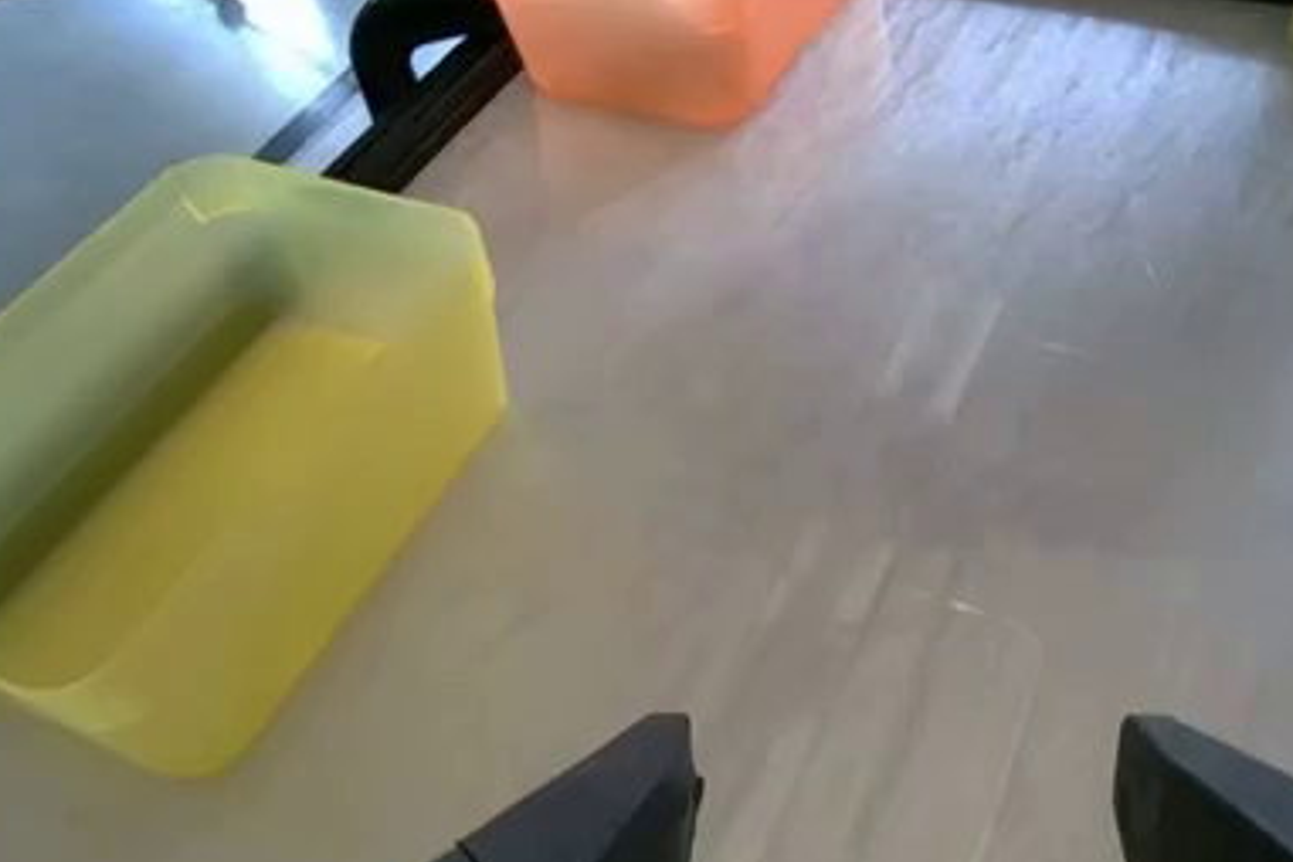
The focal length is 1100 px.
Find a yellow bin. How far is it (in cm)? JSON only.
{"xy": [106, 524], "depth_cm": 36.2}
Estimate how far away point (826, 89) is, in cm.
48.2
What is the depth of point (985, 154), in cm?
44.7
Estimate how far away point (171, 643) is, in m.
0.270
